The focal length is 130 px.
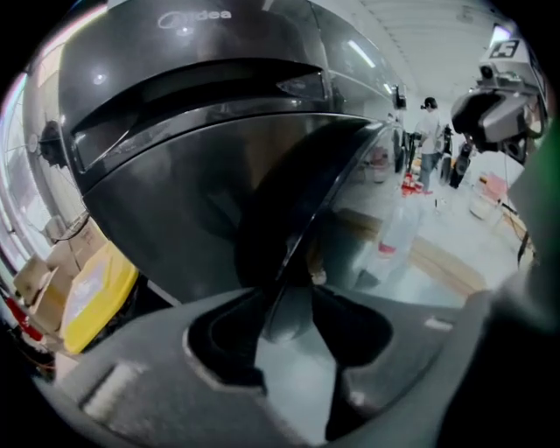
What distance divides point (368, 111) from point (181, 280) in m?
0.296

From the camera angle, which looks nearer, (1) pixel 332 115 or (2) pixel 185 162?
(2) pixel 185 162

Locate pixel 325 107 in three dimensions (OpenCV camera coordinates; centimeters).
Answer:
(3.7, -10.6, 9.4)

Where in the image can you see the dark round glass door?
[293, 206]

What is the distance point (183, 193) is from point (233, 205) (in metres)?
0.038

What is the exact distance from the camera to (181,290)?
109mm

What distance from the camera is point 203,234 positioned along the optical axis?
0.320 ft

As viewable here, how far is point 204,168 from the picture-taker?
0.076 m

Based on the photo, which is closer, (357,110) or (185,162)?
(185,162)

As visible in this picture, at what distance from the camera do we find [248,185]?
0.327 feet

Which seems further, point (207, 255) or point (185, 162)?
point (207, 255)

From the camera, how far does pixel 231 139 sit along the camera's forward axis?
0.248ft

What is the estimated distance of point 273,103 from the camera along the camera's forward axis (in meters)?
0.075

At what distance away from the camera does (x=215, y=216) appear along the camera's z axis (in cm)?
9.7

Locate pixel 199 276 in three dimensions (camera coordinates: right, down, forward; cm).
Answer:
(-8.5, 5.4, 11.4)

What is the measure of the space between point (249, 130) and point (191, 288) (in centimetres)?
15.7

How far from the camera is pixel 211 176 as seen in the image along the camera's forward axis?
0.081 meters

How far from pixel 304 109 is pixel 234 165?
0.243 ft
